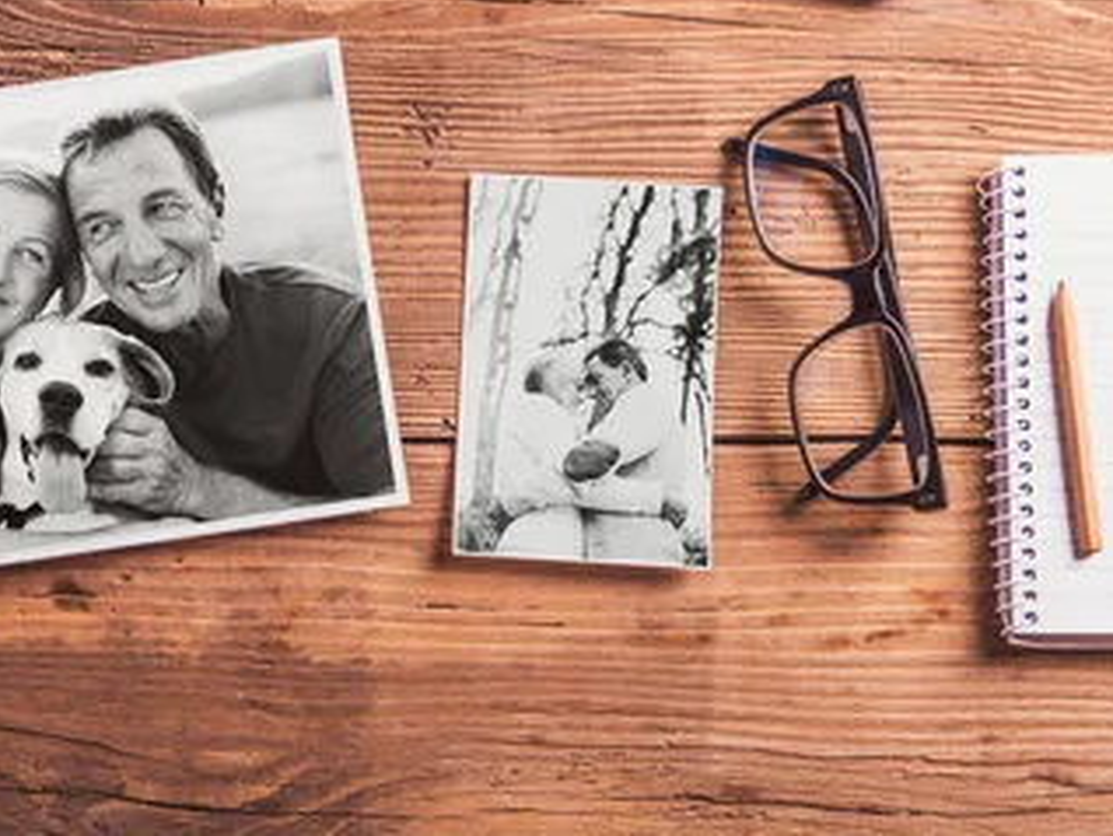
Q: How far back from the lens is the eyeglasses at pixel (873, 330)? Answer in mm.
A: 933 millimetres
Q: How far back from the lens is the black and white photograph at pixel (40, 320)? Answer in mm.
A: 917 millimetres
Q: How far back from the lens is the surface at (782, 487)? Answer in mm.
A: 927 millimetres
